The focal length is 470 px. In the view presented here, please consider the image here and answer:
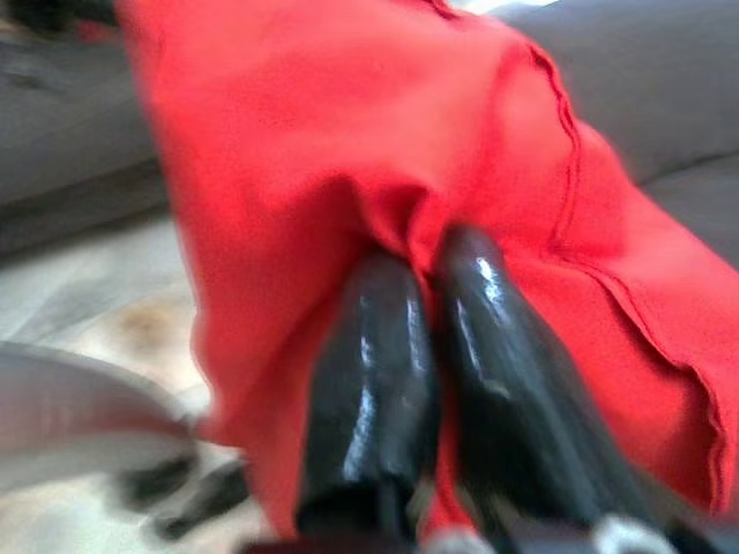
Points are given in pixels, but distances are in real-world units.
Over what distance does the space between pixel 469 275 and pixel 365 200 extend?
21 mm

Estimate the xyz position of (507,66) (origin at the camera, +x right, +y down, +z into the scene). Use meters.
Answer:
(0.036, -0.054, 0.122)

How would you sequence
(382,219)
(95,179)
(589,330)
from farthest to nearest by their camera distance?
1. (95,179)
2. (589,330)
3. (382,219)

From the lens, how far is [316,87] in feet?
0.333

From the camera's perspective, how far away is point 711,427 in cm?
8.2

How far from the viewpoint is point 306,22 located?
11.4 centimetres

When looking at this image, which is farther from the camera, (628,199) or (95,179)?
(95,179)

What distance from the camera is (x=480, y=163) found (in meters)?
0.100

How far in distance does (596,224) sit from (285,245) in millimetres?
76

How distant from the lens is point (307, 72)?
10.3 cm

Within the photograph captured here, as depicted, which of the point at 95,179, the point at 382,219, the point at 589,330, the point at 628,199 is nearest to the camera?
the point at 382,219

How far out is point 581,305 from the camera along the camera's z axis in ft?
0.332

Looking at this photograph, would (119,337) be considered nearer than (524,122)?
No

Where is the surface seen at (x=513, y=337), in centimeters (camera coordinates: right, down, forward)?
(1.8, 0.9, 6.1)

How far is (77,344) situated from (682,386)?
0.929m

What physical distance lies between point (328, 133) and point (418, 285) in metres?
0.040

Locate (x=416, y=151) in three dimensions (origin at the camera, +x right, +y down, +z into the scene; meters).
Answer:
(0.008, -0.022, 0.085)

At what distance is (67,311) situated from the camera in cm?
84.4

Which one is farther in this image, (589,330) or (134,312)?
(134,312)

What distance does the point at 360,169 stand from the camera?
0.078 meters

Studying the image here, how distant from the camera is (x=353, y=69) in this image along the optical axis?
0.341 feet

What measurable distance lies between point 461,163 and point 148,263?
89.0 cm

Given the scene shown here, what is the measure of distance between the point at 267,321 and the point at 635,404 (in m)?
0.076
